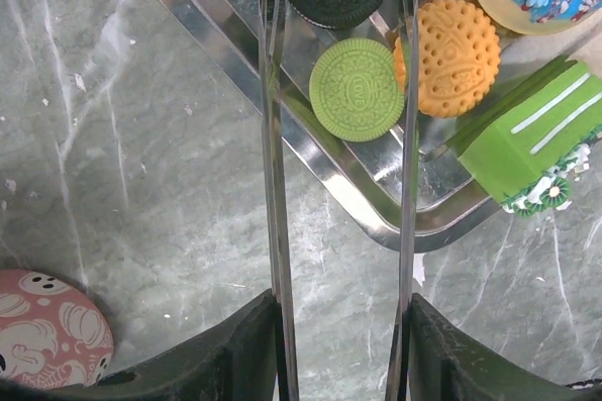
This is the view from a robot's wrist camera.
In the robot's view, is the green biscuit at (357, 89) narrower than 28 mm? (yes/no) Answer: no
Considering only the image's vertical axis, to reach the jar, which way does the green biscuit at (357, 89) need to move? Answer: down
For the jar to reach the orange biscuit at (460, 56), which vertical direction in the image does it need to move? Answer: up
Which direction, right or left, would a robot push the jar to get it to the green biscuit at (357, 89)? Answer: right
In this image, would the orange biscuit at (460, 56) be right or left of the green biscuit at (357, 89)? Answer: right
